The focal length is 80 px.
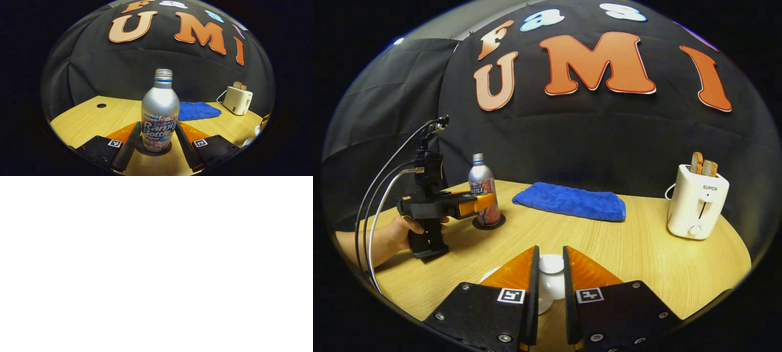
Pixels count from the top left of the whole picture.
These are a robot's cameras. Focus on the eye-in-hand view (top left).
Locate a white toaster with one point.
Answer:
(237, 100)

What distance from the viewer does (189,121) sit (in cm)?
26.8

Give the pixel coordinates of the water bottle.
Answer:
(159, 114)

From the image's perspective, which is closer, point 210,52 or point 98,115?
point 98,115

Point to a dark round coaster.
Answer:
(156,154)

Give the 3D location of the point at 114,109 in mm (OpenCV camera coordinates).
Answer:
(-191, 104, 311)

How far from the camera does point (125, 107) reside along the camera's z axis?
34.9cm

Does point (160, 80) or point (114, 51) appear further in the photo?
point (114, 51)

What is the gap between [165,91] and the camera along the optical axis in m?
0.104

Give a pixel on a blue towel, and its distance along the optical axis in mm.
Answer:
[199, 110], 327 mm

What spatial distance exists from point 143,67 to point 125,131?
0.354 m

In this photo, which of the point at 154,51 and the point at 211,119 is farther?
the point at 154,51

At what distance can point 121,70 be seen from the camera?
15.30 inches

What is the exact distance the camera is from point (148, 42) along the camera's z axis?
335 millimetres

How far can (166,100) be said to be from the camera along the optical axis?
0.323ft

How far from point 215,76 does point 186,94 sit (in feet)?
0.839

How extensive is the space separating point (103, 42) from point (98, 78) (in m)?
0.264

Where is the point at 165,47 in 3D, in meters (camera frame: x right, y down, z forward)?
(0.048, -0.248, 0.344)

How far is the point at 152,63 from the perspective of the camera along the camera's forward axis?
380 mm

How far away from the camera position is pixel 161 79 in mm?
102

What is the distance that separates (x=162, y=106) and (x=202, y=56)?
1.431ft
